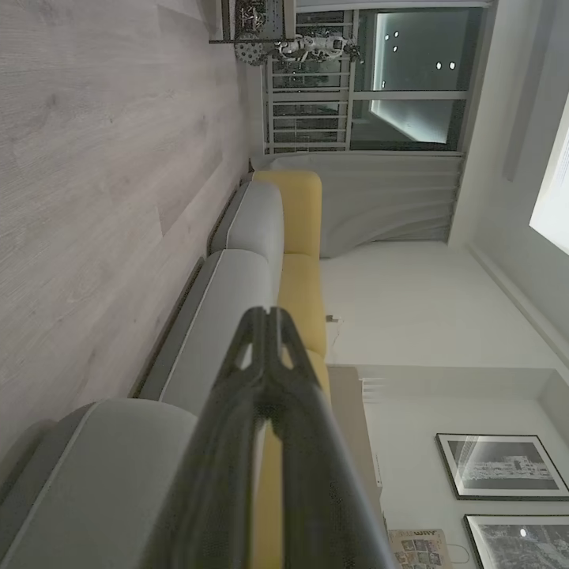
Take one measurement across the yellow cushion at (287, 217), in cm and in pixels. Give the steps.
Real size ≈ 64.2 cm
Endpoints: (287, 171), (287, 252)
Size in the image = 252 - 171 = 81 px
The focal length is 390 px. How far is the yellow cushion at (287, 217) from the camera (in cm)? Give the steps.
Depth = focal length × real size / size in the image = 390 × 64.2 / 81 = 309.1 cm
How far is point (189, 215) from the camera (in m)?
1.735
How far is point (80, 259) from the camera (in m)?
0.880
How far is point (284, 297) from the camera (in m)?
2.534
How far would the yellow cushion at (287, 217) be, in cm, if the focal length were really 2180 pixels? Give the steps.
Depth = focal length × real size / size in the image = 2180 × 64.2 / 81 = 1727.9 cm
